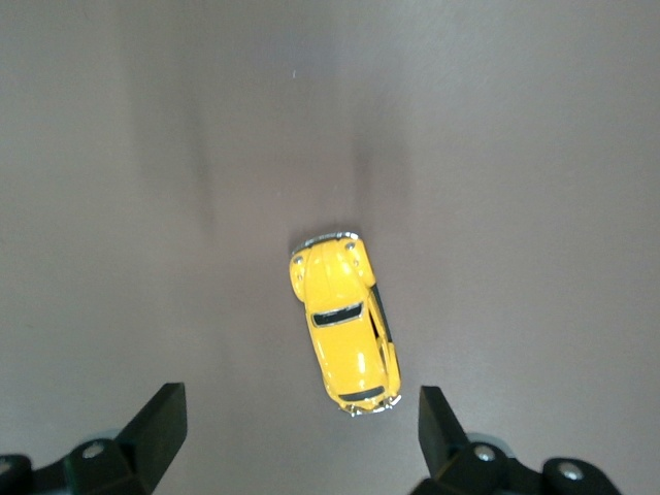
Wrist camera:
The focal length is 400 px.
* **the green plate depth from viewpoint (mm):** Not visible
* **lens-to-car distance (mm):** 213
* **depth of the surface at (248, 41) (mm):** 223
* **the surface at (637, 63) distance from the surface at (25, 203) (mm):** 366
